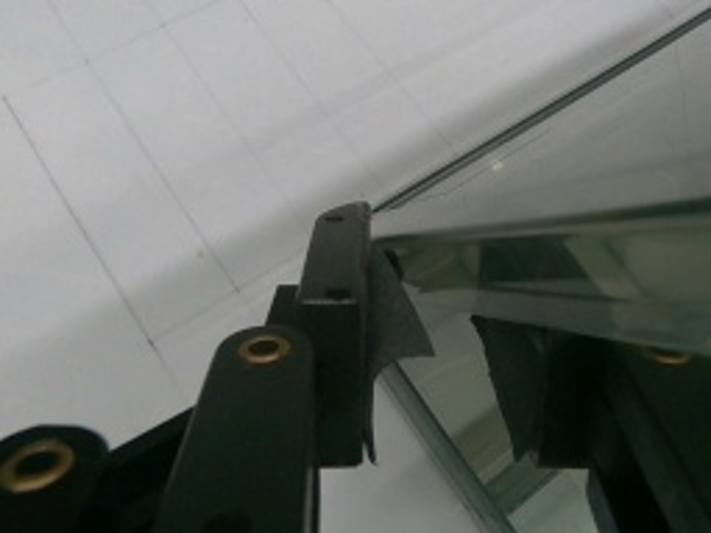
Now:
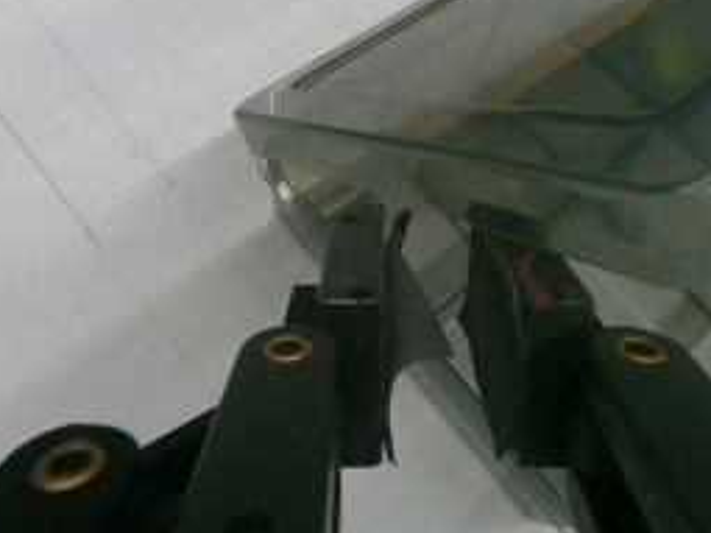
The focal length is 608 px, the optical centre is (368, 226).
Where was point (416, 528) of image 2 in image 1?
out of view
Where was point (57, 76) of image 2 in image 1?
[126, 163]
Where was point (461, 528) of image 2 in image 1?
out of view
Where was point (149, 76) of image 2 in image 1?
[220, 168]
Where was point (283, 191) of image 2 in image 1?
hidden
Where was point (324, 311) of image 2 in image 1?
on the gripper
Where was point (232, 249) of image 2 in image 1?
hidden
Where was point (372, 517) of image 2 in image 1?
out of view
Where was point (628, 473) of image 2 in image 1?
on the gripper
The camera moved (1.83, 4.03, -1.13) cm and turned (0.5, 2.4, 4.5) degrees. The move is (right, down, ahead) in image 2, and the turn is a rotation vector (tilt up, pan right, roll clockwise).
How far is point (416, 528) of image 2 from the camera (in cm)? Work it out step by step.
Same point in image 1: out of view, so can't triangulate
Depth by eye ≈ 17.1 cm
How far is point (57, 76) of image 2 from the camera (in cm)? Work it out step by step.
Same point in image 1: (126, 163)
Lens distortion: small
With the camera's turn undone = (126, 163) rotated by (-0.5, -2.4, -4.5) degrees = (92, 188)
Parallax in y = 188 - 76 = 112 px
Pixels from centre = 188 - 226 = -38 px
Depth = (focal length · move down - pixels from centre · move ahead) / parallax = (608 · 4.03 - (-38) · (-1.13)) / 112 = (2450.24 - 42.94) / 112 = 2407.3 / 112 = 21.5 cm
